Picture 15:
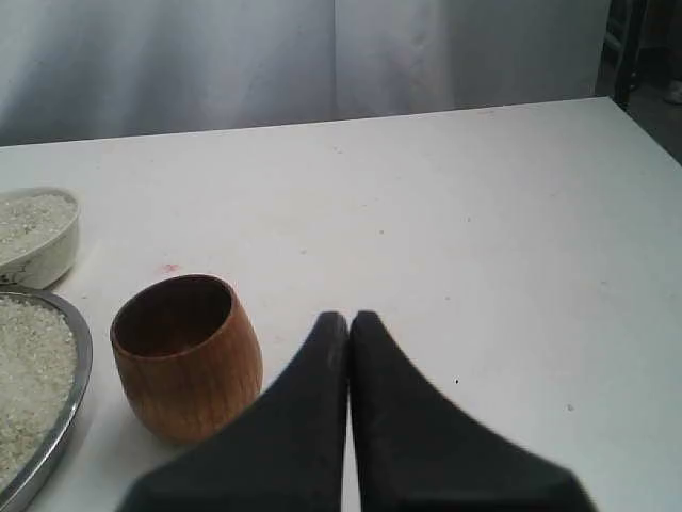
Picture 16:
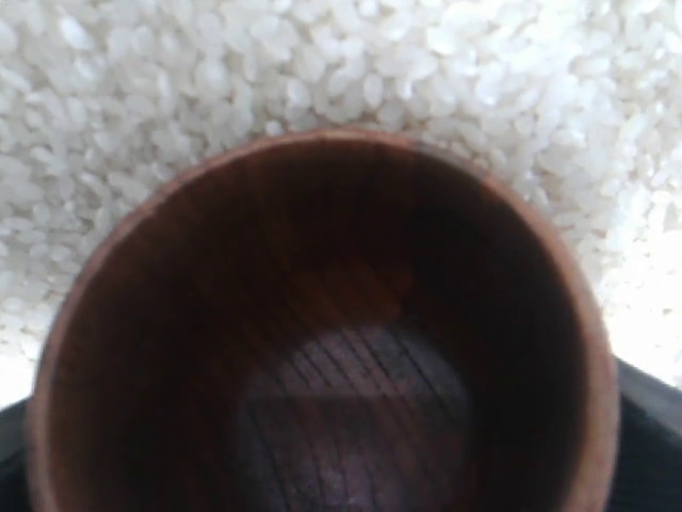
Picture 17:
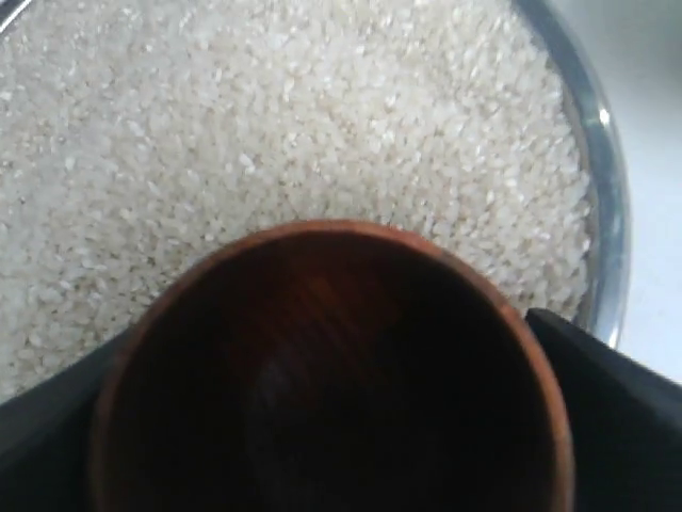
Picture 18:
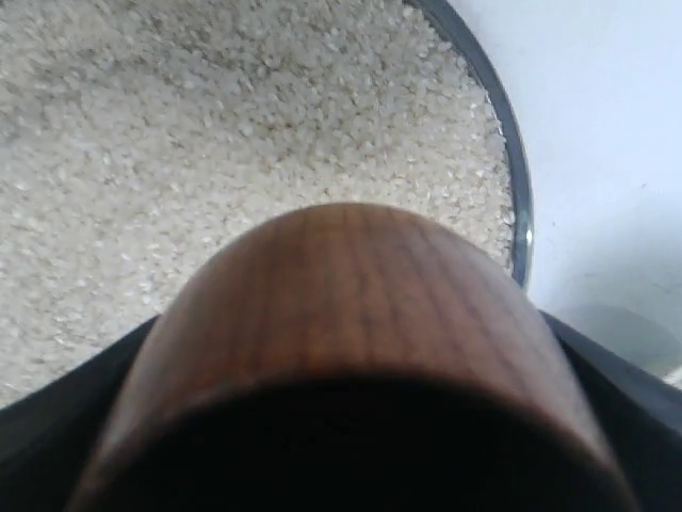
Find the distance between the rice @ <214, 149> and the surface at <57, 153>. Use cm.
Approximately 5.4 cm
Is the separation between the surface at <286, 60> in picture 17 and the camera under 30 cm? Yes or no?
Yes
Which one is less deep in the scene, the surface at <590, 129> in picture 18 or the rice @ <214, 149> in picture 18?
The rice @ <214, 149> in picture 18
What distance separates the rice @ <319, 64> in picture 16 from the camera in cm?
Approximately 7.9 cm
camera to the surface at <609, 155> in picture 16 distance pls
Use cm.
Approximately 8.6 cm
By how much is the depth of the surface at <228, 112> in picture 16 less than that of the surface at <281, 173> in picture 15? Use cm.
47.9 cm
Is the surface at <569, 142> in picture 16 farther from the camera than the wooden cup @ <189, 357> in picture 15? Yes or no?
No
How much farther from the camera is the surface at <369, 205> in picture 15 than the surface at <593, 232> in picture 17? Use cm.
35.7 cm
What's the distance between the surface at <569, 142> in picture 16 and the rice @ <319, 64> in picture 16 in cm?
Approximately 4.2 cm
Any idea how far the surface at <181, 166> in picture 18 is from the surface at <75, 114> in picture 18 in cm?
Approximately 3.9 cm
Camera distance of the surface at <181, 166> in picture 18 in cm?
Approximately 19.3 cm
